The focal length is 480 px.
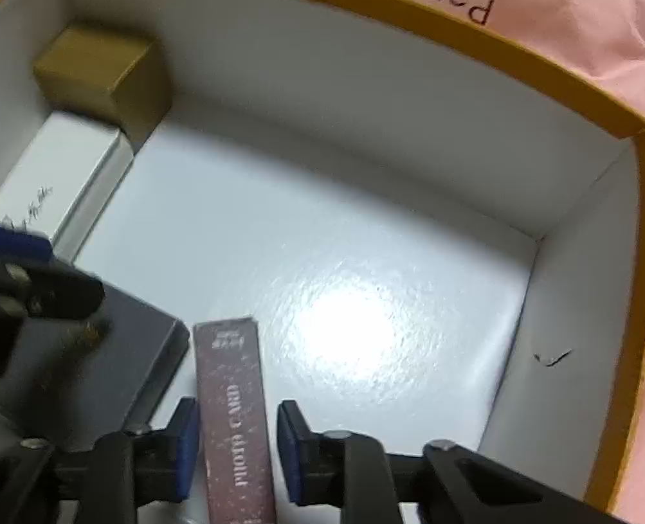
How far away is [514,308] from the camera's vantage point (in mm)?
245

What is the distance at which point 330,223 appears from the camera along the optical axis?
10.07 inches

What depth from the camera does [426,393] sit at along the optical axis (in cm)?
22.6

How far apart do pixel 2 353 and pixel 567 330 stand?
0.20m

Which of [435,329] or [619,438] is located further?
[435,329]

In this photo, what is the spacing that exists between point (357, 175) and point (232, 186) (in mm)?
70

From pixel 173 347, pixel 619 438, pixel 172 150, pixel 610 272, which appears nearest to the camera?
pixel 619 438

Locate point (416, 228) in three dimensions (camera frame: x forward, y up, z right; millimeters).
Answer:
(258, 18, 51)

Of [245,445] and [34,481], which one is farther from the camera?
[245,445]

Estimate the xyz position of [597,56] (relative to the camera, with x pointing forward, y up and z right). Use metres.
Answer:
(0.294, 0.154, 0.211)

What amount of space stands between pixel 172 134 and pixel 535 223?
21.4cm

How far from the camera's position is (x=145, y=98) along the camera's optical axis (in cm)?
24.3

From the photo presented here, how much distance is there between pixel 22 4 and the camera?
7.31 inches

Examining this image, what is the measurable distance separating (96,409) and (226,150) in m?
0.16

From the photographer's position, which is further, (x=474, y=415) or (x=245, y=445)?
(x=474, y=415)

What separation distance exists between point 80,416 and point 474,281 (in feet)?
0.67

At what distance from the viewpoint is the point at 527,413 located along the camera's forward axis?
185mm

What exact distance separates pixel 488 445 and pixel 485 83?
0.16 meters

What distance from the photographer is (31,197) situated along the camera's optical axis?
216 millimetres

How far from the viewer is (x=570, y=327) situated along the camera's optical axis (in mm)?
182

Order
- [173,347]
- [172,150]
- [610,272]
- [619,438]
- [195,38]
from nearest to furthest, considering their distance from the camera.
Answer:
[619,438], [610,272], [173,347], [195,38], [172,150]

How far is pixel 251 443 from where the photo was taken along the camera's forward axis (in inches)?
5.52

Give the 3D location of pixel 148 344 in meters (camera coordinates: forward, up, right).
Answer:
(0.191, -0.035, -0.073)
